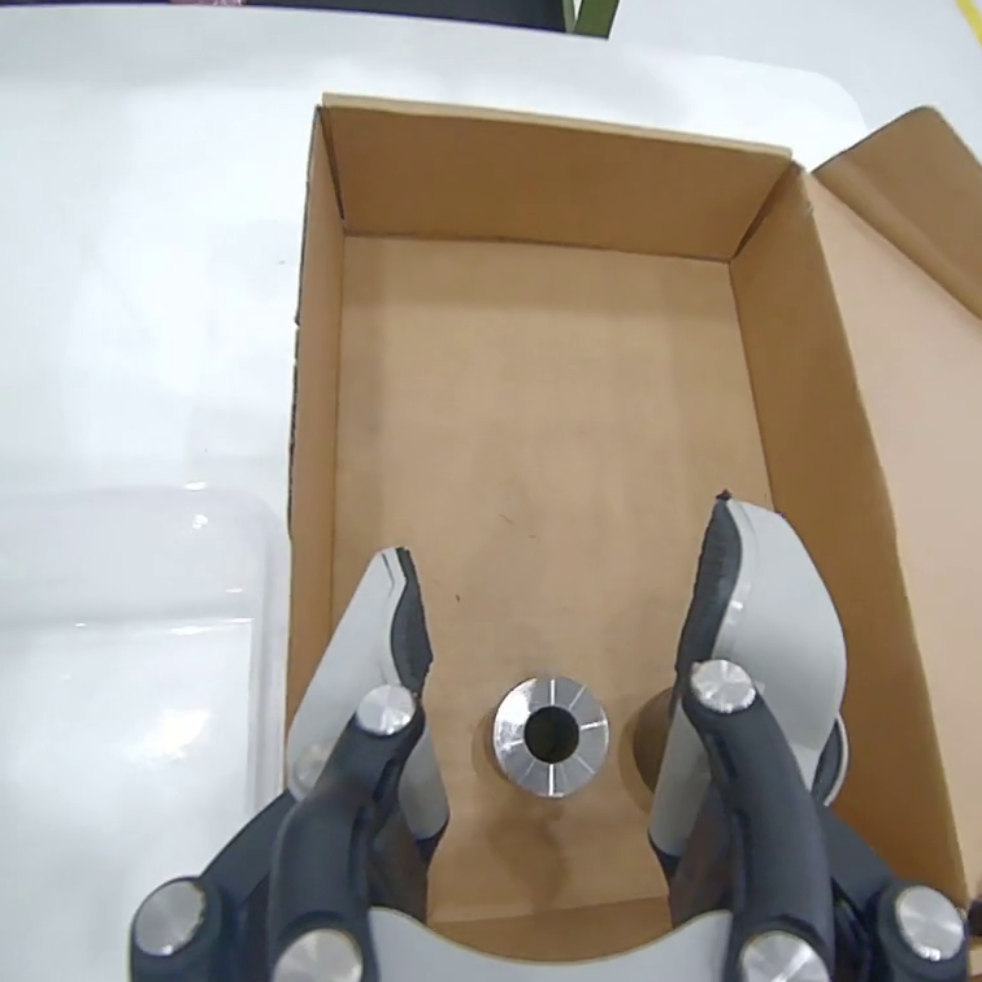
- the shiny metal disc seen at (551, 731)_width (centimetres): 3.8
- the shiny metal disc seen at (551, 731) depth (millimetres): 209
